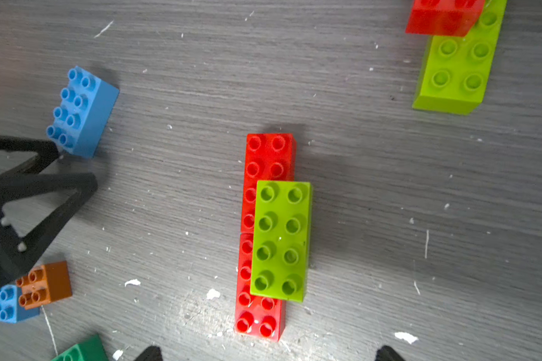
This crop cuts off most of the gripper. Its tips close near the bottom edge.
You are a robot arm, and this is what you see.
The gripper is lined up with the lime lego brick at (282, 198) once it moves 0.2 inches right and 1.0 inches up.
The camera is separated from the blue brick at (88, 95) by 8.6 inches.
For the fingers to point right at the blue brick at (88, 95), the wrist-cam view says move up.
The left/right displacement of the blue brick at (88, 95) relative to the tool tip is 6.2 inches left.
